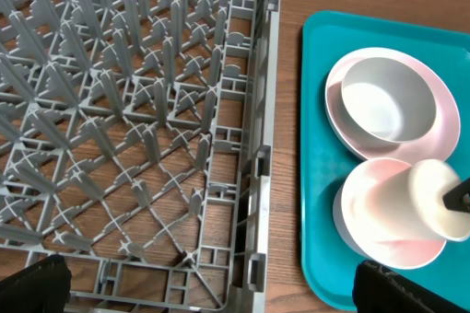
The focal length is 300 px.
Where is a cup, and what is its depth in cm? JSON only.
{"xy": [387, 96], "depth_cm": 41.4}
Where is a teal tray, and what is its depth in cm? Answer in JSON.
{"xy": [464, 276], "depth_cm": 35.1}
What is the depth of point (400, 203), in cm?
28.4
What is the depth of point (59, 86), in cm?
31.4
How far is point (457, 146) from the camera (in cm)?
40.9
